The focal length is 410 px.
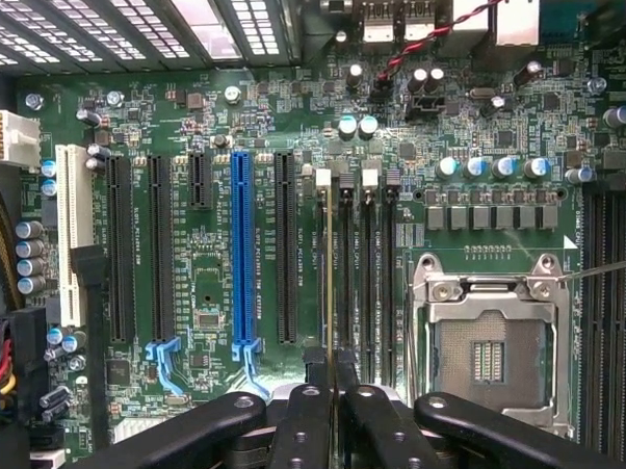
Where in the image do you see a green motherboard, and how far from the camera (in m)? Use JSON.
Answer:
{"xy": [214, 139], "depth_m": 0.196}

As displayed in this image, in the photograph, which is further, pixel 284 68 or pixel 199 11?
pixel 284 68

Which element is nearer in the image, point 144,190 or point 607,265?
point 607,265

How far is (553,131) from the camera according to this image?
19.3cm

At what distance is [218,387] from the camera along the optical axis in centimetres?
20.3

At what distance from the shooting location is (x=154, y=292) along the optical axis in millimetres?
194

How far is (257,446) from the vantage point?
0.096m

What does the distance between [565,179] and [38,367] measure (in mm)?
271

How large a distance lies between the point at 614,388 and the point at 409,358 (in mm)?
95

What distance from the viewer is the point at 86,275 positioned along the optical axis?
182 millimetres

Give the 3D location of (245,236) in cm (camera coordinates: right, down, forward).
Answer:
(-3.1, 0.1, 19.2)

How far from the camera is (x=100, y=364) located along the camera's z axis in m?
0.198

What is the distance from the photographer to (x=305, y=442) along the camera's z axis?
82 mm

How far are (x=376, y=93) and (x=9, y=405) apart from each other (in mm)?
215

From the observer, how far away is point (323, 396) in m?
0.107

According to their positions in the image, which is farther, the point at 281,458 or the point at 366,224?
the point at 366,224

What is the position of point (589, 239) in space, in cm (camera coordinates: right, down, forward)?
(12.8, 0.2, 19.0)

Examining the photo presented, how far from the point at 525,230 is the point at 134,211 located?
190mm
